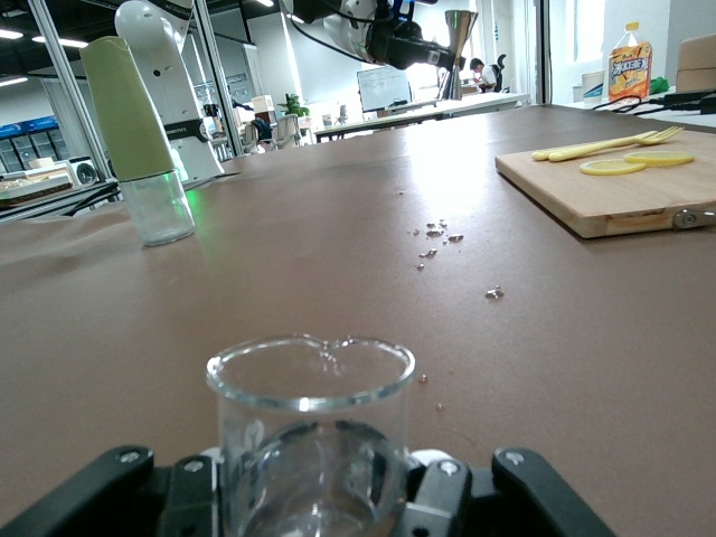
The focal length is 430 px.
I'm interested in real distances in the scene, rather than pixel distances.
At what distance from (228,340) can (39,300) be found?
0.885ft

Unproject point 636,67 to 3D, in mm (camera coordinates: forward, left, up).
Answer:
(1167, -748, 552)

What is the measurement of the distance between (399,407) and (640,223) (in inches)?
10.68

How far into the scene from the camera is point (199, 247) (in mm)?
495

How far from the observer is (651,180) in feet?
1.201

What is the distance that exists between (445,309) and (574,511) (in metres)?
0.165

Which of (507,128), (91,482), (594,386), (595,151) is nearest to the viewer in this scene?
(91,482)

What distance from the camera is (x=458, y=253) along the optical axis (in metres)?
0.339

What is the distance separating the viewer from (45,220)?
34.38 inches

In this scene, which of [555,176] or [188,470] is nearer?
[188,470]

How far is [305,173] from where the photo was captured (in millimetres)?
921

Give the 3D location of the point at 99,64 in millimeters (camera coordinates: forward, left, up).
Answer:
(476, 291, 229)

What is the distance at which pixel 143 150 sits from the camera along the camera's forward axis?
0.509 metres

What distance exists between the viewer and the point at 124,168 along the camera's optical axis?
0.509 meters

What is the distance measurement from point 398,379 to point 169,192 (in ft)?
1.632

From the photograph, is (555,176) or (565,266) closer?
(565,266)

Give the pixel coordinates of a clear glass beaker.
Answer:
[308,430]

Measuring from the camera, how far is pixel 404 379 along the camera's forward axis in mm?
130
